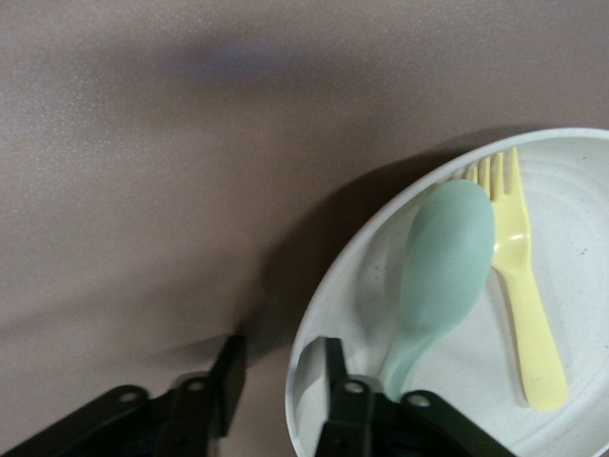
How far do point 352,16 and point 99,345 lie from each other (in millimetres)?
157

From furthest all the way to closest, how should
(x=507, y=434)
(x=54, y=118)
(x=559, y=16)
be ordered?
(x=507, y=434)
(x=559, y=16)
(x=54, y=118)

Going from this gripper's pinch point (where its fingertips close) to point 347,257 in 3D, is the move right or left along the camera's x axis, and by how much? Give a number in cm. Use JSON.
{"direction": "right", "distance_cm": 2.5}

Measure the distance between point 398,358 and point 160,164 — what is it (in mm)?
127

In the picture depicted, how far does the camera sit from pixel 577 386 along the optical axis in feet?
0.682

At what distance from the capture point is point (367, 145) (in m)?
0.143

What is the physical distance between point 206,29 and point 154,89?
0.085 feet

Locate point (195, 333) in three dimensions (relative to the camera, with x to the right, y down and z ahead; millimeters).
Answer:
(-47, 43, 155)

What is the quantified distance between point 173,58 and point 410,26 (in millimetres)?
82

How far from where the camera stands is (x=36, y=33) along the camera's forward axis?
0.109 metres

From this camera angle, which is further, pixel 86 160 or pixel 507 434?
pixel 507 434

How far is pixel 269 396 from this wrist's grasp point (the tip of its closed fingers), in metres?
0.020

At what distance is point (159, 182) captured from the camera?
0.430 feet

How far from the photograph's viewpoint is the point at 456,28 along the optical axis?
0.133 m

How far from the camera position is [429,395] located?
111mm

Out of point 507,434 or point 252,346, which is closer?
point 252,346

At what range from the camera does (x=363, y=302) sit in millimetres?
158

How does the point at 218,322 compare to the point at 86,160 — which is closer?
the point at 86,160

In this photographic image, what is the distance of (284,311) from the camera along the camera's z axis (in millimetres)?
162

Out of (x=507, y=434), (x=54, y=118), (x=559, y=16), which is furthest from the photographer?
(x=507, y=434)

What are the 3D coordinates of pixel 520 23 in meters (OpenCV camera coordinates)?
(0.080, -0.079, 0.137)

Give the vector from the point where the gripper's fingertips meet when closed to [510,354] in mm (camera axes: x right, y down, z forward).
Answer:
(118, 2, 29)

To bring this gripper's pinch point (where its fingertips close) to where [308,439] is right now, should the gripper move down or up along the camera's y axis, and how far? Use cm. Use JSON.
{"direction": "down", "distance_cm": 2.9}

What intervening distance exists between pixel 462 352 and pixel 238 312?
116 millimetres

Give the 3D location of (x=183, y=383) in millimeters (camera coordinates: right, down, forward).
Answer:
(-41, 49, 120)

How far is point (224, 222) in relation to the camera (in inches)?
5.55

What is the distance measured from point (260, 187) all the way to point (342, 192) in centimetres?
3.3
